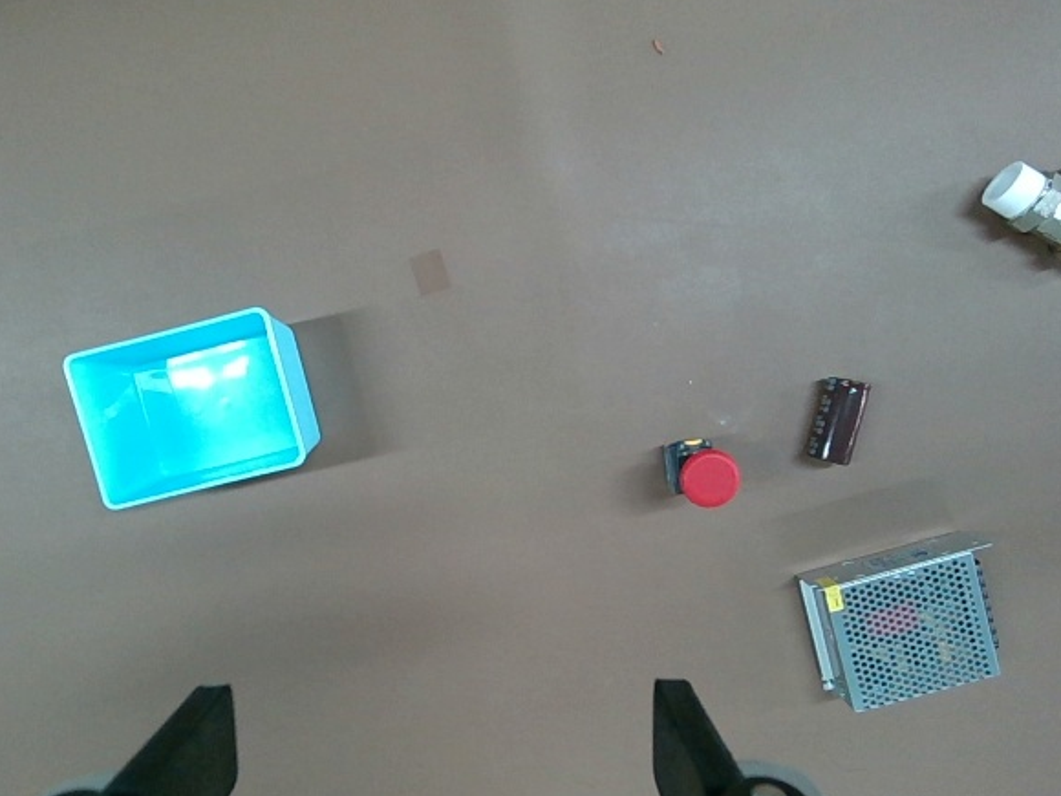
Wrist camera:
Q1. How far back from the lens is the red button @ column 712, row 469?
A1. The distance from the camera to the red button @ column 712, row 469 is 461 mm.

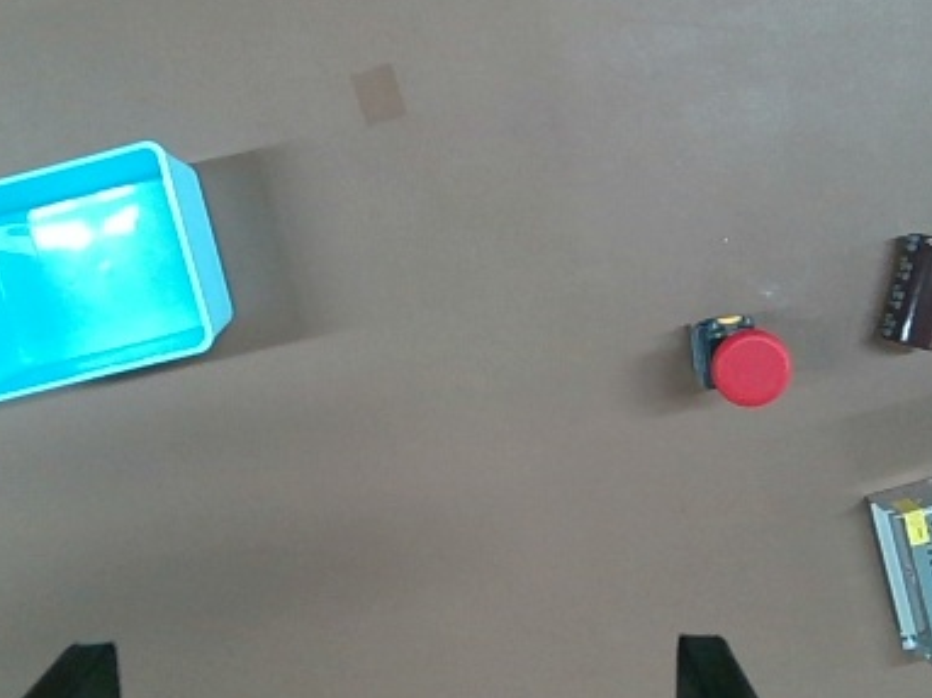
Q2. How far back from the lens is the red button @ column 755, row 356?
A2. The distance from the camera to the red button @ column 755, row 356 is 461 mm.

